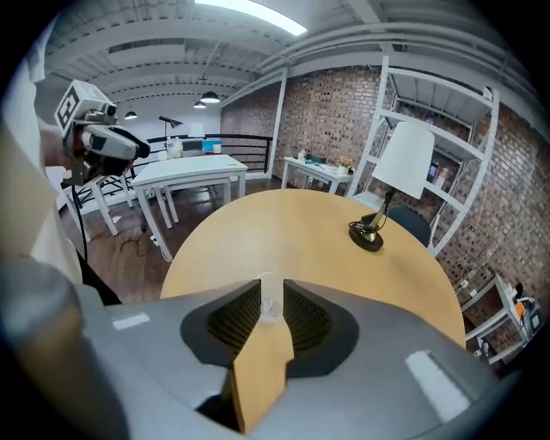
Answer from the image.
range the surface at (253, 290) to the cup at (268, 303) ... 15.1 cm
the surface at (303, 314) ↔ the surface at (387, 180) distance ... 37.4 cm
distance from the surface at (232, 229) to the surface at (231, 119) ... 592.4 cm
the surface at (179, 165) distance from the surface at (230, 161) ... 42.6 cm
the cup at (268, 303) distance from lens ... 21.3 cm
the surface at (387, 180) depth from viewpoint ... 27.0 cm
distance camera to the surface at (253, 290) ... 9.9 cm
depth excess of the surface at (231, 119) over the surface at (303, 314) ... 432.5 cm
